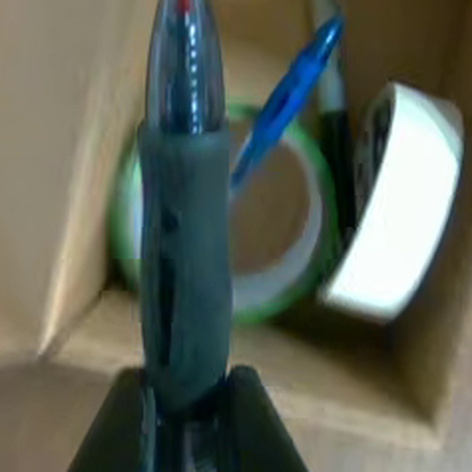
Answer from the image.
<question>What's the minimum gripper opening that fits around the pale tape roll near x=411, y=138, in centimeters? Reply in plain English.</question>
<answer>That'd be about 3.0 cm.</answer>
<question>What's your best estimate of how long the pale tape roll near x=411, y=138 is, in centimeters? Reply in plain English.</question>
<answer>About 8.4 cm, I think.</answer>
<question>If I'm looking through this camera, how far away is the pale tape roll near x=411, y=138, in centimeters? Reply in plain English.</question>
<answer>22.0 cm or so.</answer>
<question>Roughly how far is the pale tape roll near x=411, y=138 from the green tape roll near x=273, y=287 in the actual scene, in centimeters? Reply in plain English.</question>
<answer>It comes to 9.1 cm.</answer>
